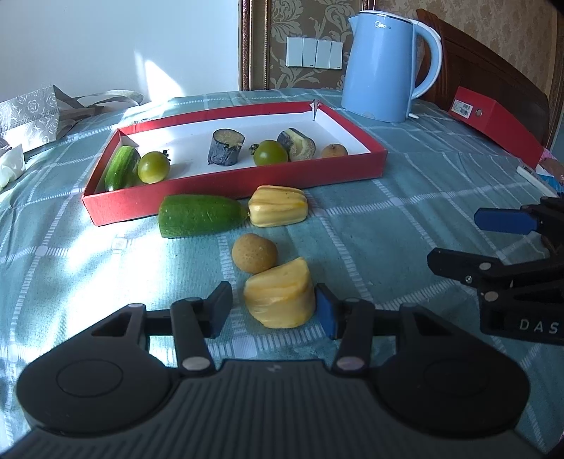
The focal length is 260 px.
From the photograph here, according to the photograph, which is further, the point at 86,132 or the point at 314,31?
the point at 314,31

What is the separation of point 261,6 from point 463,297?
72.6 centimetres

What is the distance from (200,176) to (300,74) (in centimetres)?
61.2

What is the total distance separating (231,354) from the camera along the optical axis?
13.4 cm

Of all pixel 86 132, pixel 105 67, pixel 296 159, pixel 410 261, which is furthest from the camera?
pixel 105 67

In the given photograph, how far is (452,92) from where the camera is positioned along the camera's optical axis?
2.321ft

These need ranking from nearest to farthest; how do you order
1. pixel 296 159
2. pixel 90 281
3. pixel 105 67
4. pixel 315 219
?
pixel 90 281 → pixel 315 219 → pixel 296 159 → pixel 105 67

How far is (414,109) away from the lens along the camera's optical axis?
585 millimetres

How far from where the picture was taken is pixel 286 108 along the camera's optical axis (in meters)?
0.39

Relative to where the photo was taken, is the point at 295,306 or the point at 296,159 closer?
the point at 295,306

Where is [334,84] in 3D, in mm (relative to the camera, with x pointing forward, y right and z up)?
(709, 186, 425)

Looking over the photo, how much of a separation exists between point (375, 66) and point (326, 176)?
1.114 ft

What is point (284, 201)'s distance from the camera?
0.21m

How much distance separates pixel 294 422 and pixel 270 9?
0.76 meters

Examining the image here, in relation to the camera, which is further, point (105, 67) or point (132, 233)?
point (105, 67)

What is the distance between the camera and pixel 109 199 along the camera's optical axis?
19.4 cm

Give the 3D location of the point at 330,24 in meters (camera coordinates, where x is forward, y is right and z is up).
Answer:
(0.581, 0.162, 0.570)

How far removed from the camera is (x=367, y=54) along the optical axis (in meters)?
0.41

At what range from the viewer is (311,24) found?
57.1 cm

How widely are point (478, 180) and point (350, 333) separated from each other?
1.289 ft

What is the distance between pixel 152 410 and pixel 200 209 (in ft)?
0.52

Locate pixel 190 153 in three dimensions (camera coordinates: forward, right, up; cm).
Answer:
(31.1, -10.5, 8.9)

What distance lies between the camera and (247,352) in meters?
0.14
